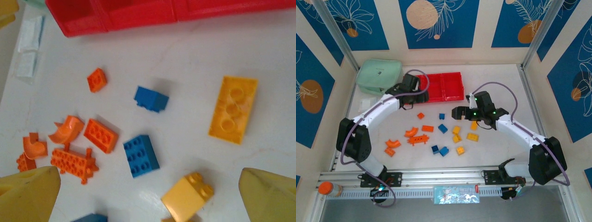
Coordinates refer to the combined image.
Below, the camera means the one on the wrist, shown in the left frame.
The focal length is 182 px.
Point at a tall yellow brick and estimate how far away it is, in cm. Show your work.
Position in the image: (187, 194)
Opposite edges: (170, 213), (203, 182)
Size in the image = sqrt((203 - 170)**2 + (213 - 182)**2) = 45 px
Actual size ~ 4.7 cm
Distance from the camera = focal length * actual size / size in the image = 182 * 4.7 / 45 = 19.0 cm
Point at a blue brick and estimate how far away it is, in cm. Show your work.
Position in the image: (141, 154)
Opposite edges: (134, 138), (146, 173)
Size in the image = sqrt((146 - 134)**2 + (173 - 138)**2) = 37 px
Actual size ~ 4.5 cm
Distance from the camera = focal length * actual size / size in the image = 182 * 4.5 / 37 = 22.1 cm
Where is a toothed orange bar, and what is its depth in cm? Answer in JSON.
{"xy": [74, 162], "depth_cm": 29.8}
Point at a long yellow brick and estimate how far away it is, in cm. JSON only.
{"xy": [233, 108], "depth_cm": 17.7}
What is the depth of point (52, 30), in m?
0.448
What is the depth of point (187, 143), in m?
0.217
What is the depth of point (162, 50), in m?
0.257
